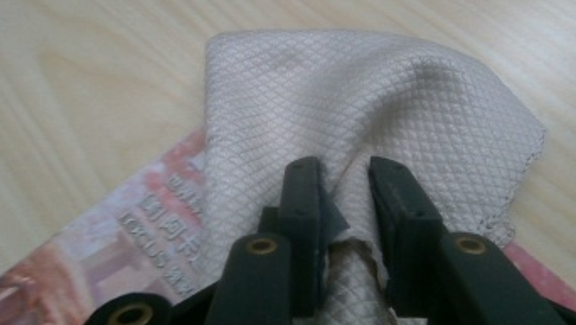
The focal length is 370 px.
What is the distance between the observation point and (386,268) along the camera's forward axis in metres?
0.07

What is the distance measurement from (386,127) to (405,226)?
0.124 feet

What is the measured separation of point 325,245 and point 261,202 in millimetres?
24

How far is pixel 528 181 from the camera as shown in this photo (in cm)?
12.4

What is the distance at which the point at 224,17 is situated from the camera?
0.16 meters

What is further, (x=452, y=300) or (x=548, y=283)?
(x=548, y=283)

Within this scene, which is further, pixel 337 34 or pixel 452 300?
pixel 337 34

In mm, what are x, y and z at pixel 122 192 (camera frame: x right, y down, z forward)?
(-53, 10, 120)

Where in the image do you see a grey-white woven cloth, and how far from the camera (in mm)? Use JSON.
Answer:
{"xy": [356, 113], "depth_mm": 93}

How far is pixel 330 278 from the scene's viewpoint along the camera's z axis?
77mm

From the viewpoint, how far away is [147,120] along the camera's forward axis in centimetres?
13.6

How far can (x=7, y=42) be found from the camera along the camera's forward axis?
15.2cm

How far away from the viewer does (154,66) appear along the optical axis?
146 millimetres

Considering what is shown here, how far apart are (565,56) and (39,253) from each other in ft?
0.68

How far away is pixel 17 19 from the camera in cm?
15.7

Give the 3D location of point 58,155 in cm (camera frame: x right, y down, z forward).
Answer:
(-7.9, -0.2, 13.0)

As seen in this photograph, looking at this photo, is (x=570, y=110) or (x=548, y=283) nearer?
(x=548, y=283)

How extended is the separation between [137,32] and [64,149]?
0.06 metres
